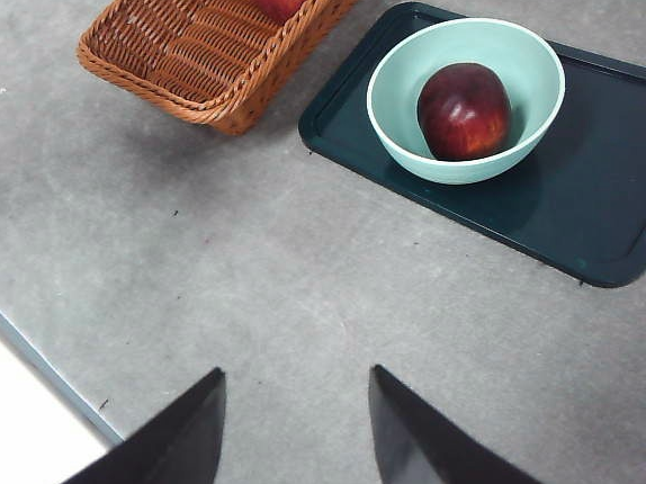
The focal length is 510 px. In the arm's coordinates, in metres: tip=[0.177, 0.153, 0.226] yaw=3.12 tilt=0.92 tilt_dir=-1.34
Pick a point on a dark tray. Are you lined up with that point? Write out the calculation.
Dark tray: at (567, 207)
Going straight down, the gripper lands at: (403, 479)
Gap right in the image ≈ 0.123 m
Gap up in the image ≈ 0.161 m
Image right, in the arm's axes = (cos(yaw), sin(yaw)) = (cos(3.12), sin(3.12)) = (-1.000, 0.022)
Image up, in the arm's axes = (-sin(yaw), cos(yaw)) = (-0.022, -1.000)
Move = gap right × image right + gap up × image up = 0.123 × (-1.000, 0.022) + 0.161 × (-0.022, -1.000) = (-0.127, -0.158) m
Target = tip + move = (0.177, 0.153) + (-0.127, -0.158) = (0.050, -0.005) m
Length of the move = √((-0.127)² + (-0.158)²) = 0.203 m
Lined up (within 0.02 m)? 0.203 ≥ 0.02, so no
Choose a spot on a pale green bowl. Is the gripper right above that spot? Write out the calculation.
Pale green bowl: at (514, 52)
Going straight down, the gripper lands at: (403, 479)
Gap right in the image ≈ 0.106 m
Gap up in the image ≈ 0.254 m
Image right, in the arm's axes = (cos(yaw), sin(yaw)) = (cos(3.12), sin(3.12)) = (-1.000, 0.022)
Image up, in the arm's axes = (-sin(yaw), cos(yaw)) = (-0.022, -1.000)
Move = gap right × image right + gap up × image up = 0.106 × (-1.000, 0.022) + 0.254 × (-0.022, -1.000) = (-0.112, -0.252) m
Target = tip + move = (0.177, 0.153) + (-0.112, -0.252) = (0.065, -0.099) m
Length of the move = √((-0.112)² + (-0.252)²) = 0.276 m
Lined up (within 0.02 m)? 0.276 ≥ 0.02, so no
